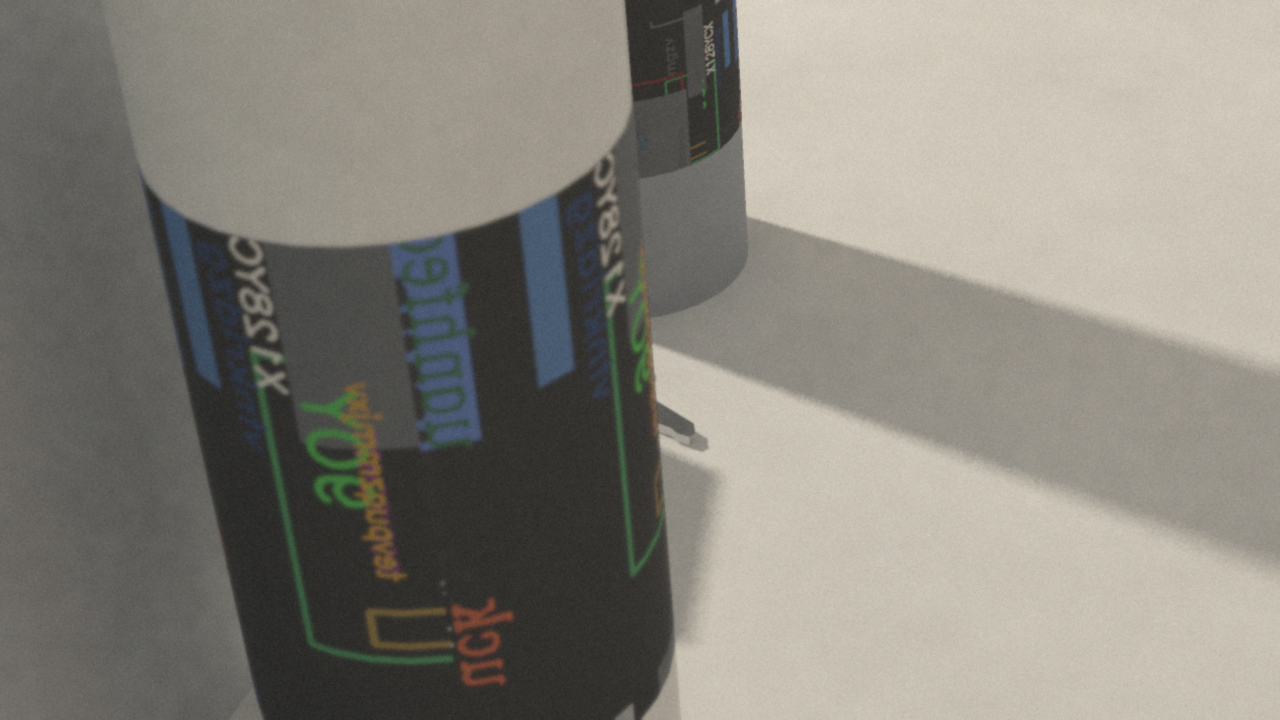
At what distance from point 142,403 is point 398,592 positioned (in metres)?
0.081

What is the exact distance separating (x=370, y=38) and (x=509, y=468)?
76mm

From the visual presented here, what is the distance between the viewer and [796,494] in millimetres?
512

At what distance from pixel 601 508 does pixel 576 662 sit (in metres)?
0.028

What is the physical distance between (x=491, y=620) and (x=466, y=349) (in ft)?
0.170

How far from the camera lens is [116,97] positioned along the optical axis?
39.3 centimetres

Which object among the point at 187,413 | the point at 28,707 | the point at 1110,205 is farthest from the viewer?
the point at 1110,205

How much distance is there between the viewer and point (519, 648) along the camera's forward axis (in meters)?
0.371

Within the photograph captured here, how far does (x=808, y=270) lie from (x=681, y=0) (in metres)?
0.089

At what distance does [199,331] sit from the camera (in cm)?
34.8

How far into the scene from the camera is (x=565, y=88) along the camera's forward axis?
0.326 metres

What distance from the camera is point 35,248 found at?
1.241ft

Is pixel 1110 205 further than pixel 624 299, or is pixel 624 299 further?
pixel 1110 205

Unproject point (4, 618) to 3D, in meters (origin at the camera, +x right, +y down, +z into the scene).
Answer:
(-0.106, 0.043, 0.387)

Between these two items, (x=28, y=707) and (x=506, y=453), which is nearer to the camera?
(x=506, y=453)

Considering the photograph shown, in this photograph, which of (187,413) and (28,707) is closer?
(28,707)

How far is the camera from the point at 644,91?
0.537 m

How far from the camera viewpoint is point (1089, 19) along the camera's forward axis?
687mm

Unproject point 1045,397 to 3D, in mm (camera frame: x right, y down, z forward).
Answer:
(94, 9, 535)

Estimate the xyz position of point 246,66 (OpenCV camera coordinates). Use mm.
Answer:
(-53, -39, 310)

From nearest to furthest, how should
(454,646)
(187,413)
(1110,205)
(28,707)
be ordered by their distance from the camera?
(454,646) < (28,707) < (187,413) < (1110,205)

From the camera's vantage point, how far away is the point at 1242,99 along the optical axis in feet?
2.105
